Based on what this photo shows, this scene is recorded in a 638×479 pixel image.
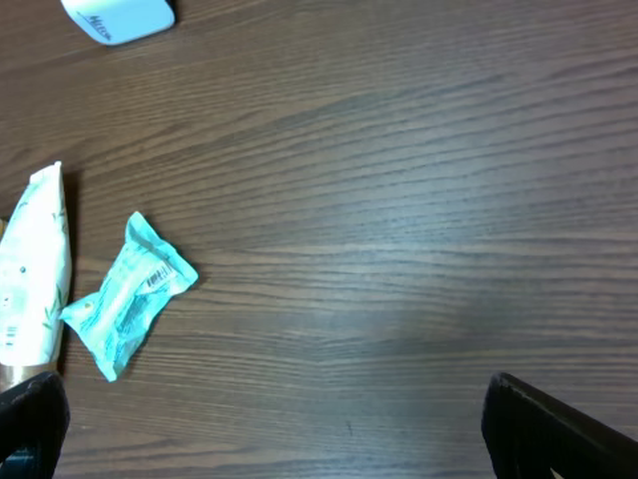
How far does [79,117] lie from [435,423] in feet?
1.40

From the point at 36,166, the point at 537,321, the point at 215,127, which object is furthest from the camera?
the point at 36,166

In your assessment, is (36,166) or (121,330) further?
(36,166)

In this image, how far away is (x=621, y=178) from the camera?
313 millimetres

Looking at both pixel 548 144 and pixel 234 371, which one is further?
pixel 234 371

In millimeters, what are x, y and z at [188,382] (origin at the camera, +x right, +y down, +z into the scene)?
(-115, 126, 369)

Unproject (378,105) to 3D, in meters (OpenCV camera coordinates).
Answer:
(0.046, -0.107, 0.351)

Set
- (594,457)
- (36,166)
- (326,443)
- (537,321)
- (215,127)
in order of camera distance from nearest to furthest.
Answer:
(594,457) → (537,321) → (326,443) → (215,127) → (36,166)

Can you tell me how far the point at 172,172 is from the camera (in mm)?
386

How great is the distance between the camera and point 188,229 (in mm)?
379

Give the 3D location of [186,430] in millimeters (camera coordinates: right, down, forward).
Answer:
(-116, 167, 367)

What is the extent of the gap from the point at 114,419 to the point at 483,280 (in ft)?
1.12

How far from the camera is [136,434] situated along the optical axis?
1.236ft

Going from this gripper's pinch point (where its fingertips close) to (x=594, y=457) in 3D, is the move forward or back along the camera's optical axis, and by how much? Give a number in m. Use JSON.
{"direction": "back", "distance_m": 0.026}

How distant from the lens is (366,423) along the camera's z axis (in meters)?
0.34

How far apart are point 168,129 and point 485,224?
0.932 feet

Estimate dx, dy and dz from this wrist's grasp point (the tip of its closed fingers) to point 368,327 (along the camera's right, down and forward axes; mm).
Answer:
(48, 34, 246)

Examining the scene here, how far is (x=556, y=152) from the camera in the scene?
0.32 meters

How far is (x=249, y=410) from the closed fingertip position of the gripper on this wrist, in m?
0.29

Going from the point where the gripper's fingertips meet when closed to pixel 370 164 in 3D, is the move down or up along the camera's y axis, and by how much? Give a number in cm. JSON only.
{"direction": "up", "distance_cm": 9.4}

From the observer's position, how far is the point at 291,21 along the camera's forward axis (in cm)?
37.1

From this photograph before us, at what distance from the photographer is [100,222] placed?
0.40m

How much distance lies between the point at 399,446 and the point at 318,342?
0.315 feet

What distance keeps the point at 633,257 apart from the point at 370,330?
182mm

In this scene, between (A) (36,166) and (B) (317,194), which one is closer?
(B) (317,194)

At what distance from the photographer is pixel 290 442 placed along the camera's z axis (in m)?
0.35

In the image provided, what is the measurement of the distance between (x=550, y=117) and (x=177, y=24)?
12.95 inches
